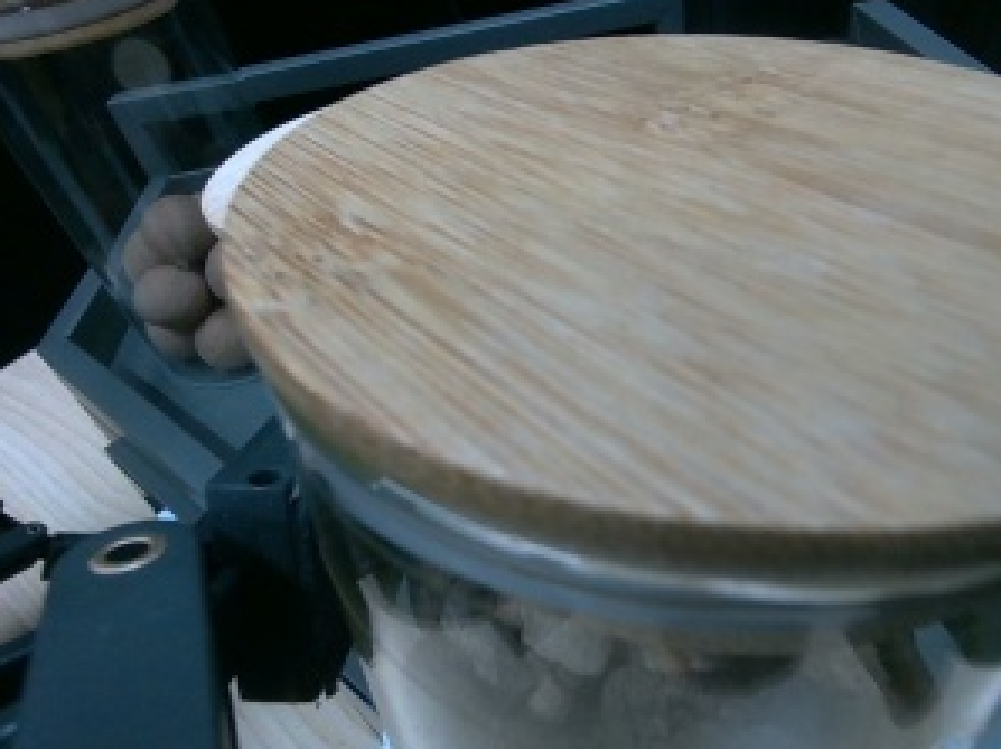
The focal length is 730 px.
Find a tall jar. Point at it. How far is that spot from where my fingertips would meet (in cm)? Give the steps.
Where the fingertips would meet: pixel (640, 388), depth ≈ 11.2 cm
Tall jar: pixel (72, 28), depth ≈ 17.2 cm
Forward = object depth - fingertip depth = 17.2 - 11.2 = 6.0 cm
Right of the fingertips ≈ -13.0 cm
Down from the fingertips ≈ -8.2 cm
Straight-line distance = √(forward² + right² + down²) = √(6.0² + (-13.0)² + (-8.2)²) = 16.5 cm
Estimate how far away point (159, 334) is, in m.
0.232
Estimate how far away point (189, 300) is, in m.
0.226
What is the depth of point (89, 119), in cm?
18.5
